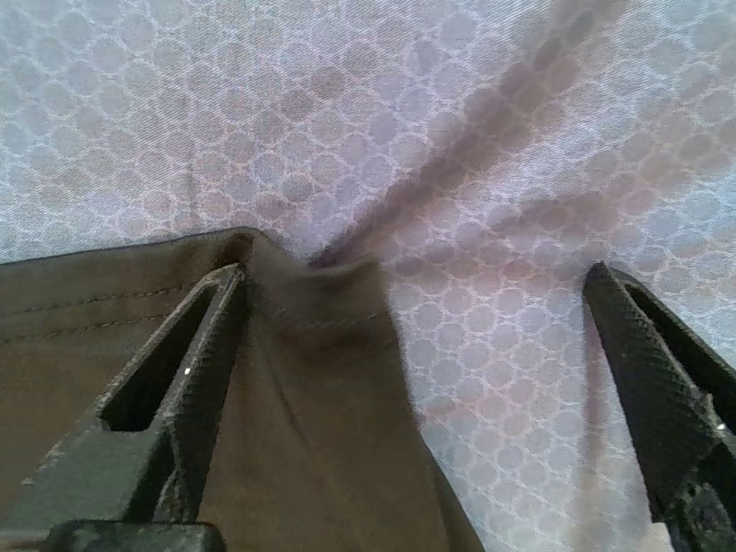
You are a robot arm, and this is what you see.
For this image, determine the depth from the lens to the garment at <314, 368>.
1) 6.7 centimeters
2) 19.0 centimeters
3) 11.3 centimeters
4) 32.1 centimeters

3

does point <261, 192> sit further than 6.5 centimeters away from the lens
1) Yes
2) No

1

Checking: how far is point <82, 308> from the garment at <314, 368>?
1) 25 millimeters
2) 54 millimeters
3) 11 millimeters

2

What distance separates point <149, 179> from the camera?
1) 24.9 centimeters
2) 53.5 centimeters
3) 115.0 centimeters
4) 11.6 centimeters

4

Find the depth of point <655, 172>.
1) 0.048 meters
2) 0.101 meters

2

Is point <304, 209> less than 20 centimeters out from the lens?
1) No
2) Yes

2

